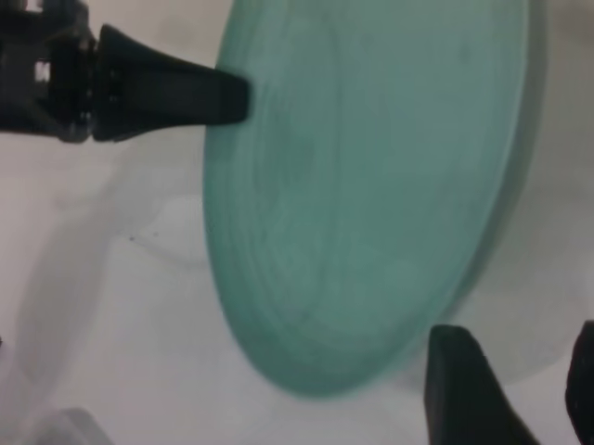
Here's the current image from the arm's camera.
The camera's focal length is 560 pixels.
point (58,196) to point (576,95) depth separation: 28.7 cm
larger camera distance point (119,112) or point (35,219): point (35,219)
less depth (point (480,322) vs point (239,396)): point (480,322)
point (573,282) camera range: 23.0 cm
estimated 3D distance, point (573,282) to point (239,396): 19.3 cm
